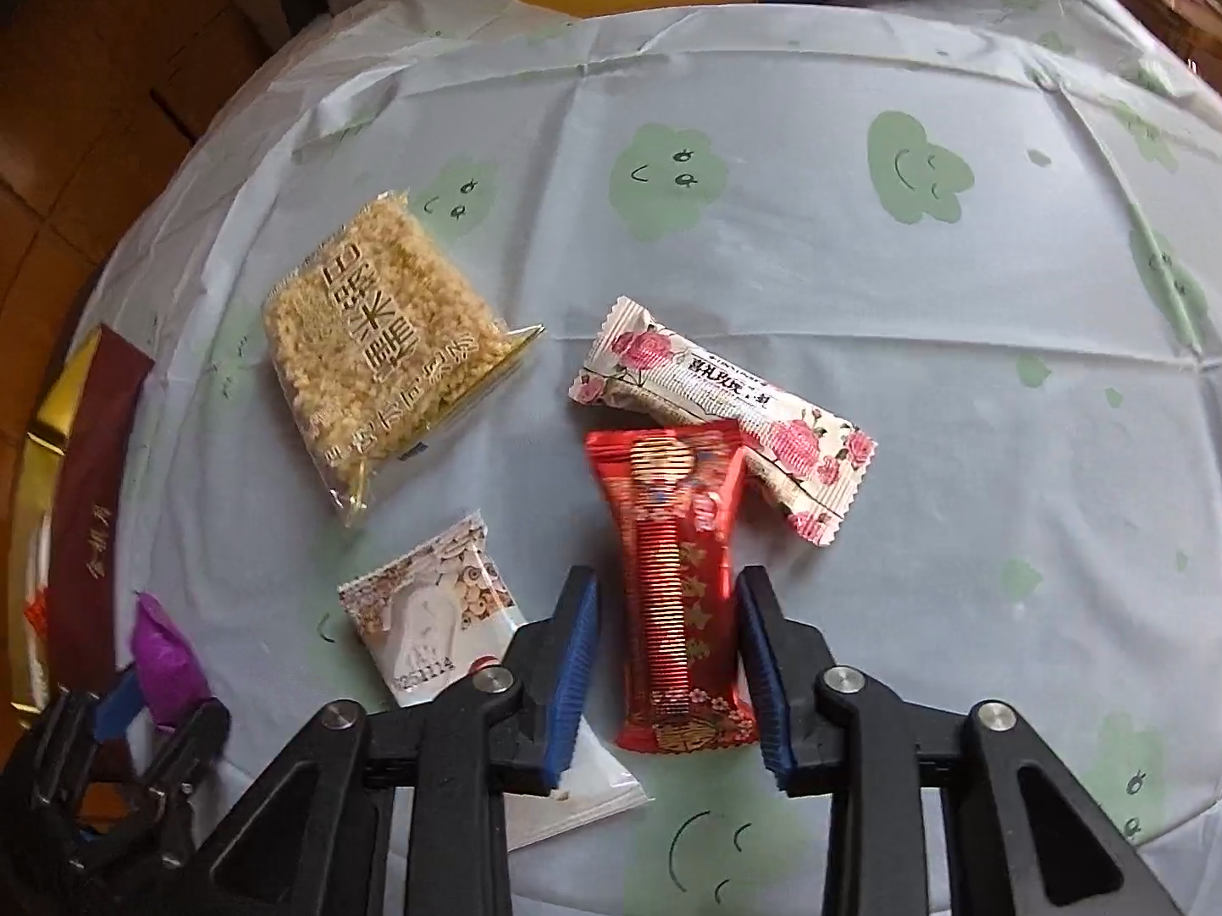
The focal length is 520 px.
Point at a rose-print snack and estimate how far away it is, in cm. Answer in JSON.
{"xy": [806, 456], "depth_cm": 12.6}
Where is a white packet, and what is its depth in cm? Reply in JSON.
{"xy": [434, 617], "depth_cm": 11.9}
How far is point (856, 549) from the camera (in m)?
0.124
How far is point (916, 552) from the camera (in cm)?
12.1
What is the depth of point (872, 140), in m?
0.173
